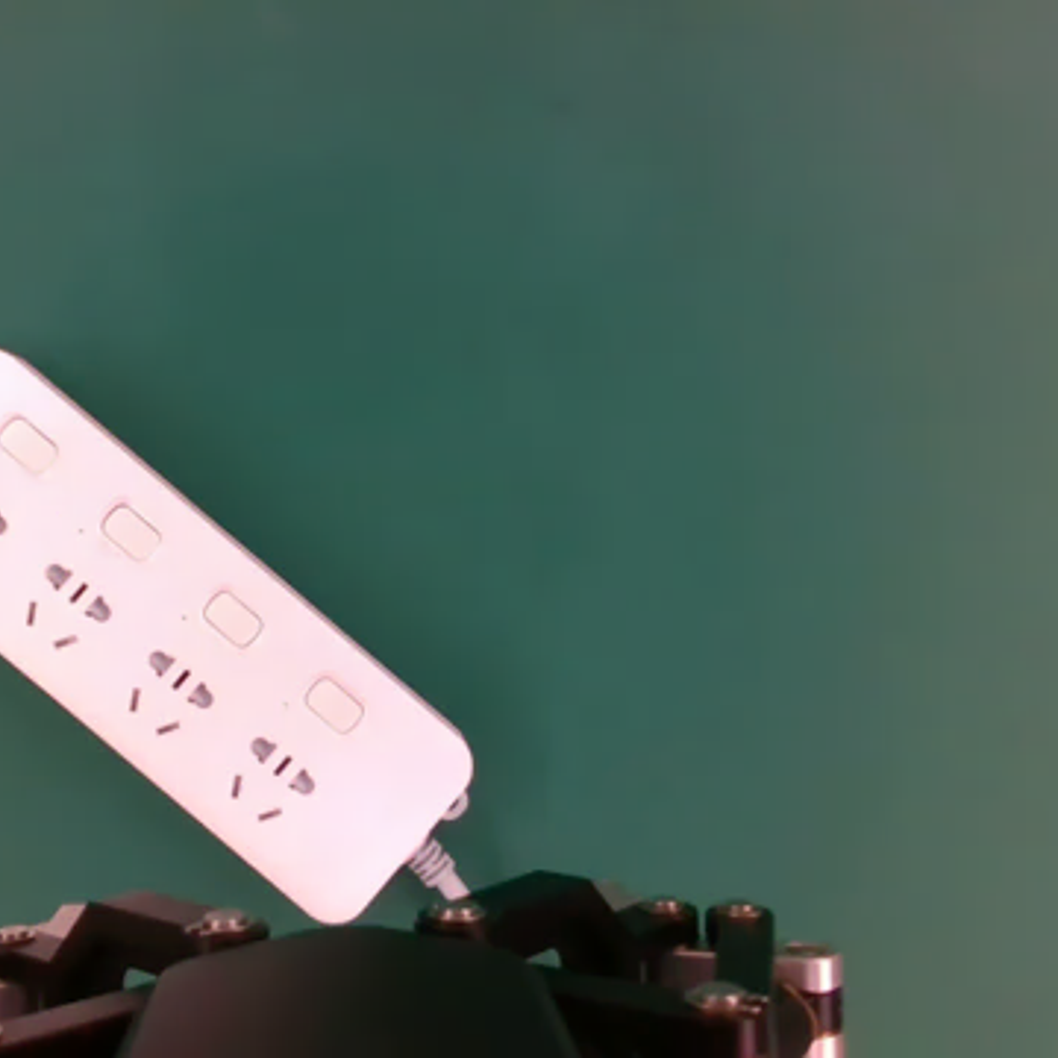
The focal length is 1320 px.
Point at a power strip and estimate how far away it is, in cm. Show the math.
Pixel: (7, 504)
Endpoints: (84, 722), (235, 542)
Span in pixels = √((235 - 84)² + (722 - 542)²) = 235 px
Physical span ≈ 7.5 cm
Depth = focal length × physical span / span in pixels = 1320 × 7.5 / 235 = 42.1 cm
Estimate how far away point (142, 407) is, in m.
0.44
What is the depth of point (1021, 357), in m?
0.45
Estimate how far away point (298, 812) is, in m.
0.42
